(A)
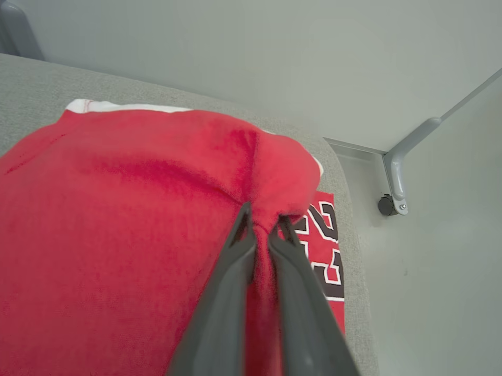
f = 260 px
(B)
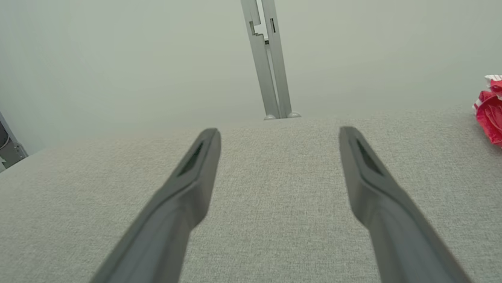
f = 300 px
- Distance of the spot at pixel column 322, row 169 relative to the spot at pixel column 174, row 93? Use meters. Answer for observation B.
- Best guess: 0.653 metres.
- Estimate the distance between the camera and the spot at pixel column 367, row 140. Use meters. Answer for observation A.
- 0.765 metres, roughly.
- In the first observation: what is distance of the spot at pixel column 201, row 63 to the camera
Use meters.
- I'd say 0.543 metres.
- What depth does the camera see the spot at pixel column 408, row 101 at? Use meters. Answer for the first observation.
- About 0.631 metres from the camera.
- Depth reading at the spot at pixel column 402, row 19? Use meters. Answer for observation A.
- It's 0.463 metres away.
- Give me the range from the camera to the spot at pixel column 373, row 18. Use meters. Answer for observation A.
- 0.462 metres, roughly.
